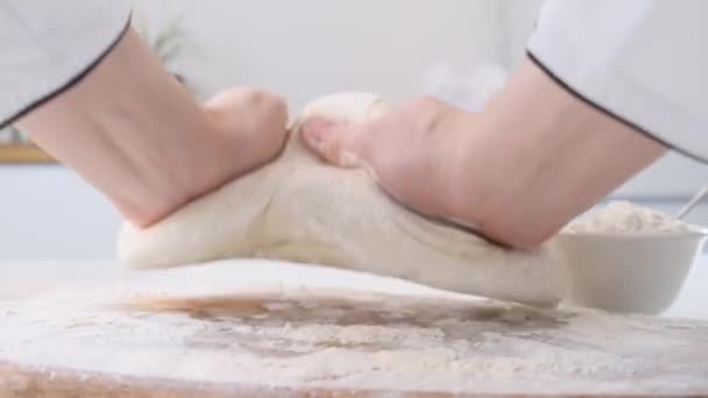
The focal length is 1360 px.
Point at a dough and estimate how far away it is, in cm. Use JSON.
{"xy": [338, 226], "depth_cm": 90.8}
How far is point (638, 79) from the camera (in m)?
0.73
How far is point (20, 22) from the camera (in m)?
0.77
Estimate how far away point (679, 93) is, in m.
0.73
